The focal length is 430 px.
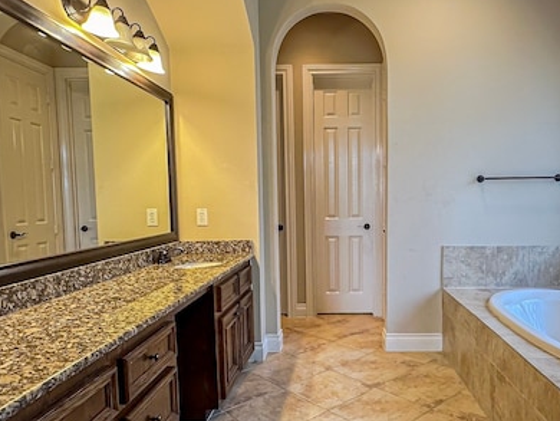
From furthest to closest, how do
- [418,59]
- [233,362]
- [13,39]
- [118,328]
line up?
[418,59] > [233,362] > [13,39] > [118,328]

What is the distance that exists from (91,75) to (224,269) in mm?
1111

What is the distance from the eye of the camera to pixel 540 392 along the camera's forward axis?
5.10 feet

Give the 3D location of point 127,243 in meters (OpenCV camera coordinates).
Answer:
(-0.80, 0.19, 2.46)

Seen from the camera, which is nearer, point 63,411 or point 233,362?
point 63,411

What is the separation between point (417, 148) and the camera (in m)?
3.09

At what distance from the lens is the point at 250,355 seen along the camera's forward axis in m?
3.01

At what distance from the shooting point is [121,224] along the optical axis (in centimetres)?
242

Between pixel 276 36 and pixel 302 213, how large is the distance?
168 centimetres

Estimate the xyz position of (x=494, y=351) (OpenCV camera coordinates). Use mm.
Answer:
(1099, 719, 2048)

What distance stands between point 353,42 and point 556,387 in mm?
3447

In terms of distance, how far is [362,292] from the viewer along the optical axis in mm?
4304

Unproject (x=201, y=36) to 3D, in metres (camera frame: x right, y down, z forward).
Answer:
(-0.48, -1.13, 3.01)

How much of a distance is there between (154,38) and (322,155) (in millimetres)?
1882

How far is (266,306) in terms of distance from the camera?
328 centimetres

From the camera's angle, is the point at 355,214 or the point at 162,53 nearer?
the point at 162,53

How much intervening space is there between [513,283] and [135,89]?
282 centimetres

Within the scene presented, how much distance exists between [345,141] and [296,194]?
0.70 m

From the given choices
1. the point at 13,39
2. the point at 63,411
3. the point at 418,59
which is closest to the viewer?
the point at 63,411

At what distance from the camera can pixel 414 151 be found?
3097mm

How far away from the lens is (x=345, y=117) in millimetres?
4213

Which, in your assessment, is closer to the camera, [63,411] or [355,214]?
[63,411]

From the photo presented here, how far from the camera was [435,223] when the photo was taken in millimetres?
3094
